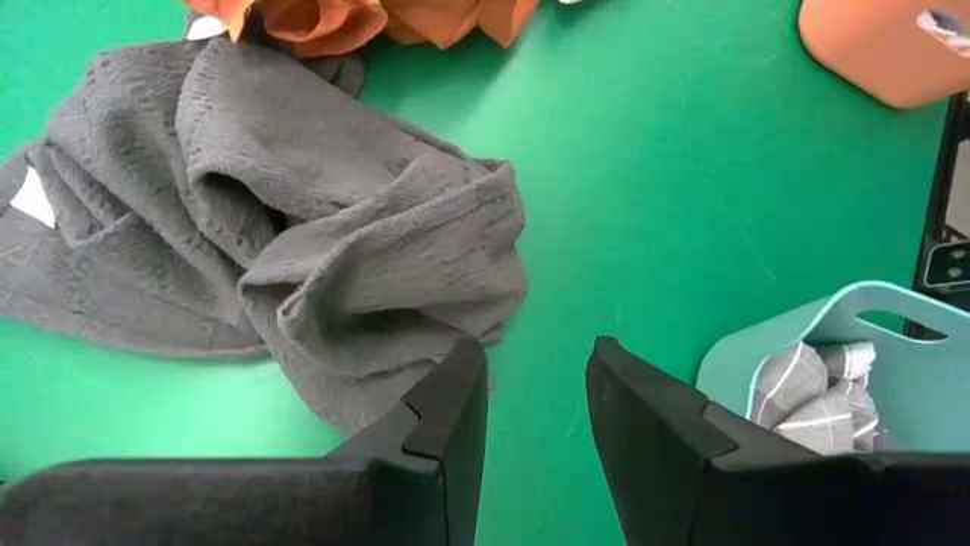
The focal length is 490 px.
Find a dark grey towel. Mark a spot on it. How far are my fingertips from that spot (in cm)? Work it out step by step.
Where the fingertips would meet: pixel (534, 363), depth ≈ 11.0 cm
Dark grey towel: pixel (303, 228), depth ≈ 24.7 cm
Ahead = object depth − fingertip depth = 24.7 − 11.0 = 13.7 cm
Right of the fingertips ≈ -10.4 cm
Down from the fingertips ≈ -4.4 cm
Straight-line distance = √(ahead² + right² + down²) = √(13.7² + (-10.4)² + (-4.4)²) = 17.8 cm
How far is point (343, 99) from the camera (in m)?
0.324
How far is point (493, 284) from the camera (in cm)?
26.8
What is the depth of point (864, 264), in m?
0.425
